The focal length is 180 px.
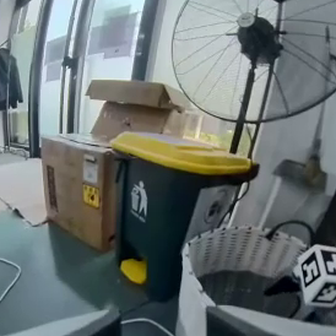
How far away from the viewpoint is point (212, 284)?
0.408 meters

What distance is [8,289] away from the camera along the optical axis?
0.421 meters

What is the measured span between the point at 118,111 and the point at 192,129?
51.3cm

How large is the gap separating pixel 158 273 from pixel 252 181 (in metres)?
0.723

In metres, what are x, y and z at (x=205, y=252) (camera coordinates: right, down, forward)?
(0.086, 0.181, 0.376)

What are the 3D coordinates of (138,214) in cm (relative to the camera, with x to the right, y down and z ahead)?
(-9.2, 13.9, 55.2)

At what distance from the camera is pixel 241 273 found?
43.4 centimetres

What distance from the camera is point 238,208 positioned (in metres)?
1.021

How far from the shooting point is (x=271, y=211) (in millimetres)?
794

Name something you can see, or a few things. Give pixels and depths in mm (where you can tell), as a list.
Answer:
- standing fan (264, 32)
- basket (241, 257): 429 mm
- yellow-lidded bin (178, 203): 446 mm

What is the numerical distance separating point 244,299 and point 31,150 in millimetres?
2739

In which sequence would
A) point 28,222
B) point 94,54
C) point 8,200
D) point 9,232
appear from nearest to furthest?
point 9,232 < point 28,222 < point 8,200 < point 94,54

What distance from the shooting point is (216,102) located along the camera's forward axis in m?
1.133

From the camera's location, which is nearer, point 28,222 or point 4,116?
point 28,222

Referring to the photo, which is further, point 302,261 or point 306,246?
point 306,246

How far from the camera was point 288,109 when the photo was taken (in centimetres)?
86.2

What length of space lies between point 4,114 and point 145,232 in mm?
3245

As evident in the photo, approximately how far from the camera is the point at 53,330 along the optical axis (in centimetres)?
4.7
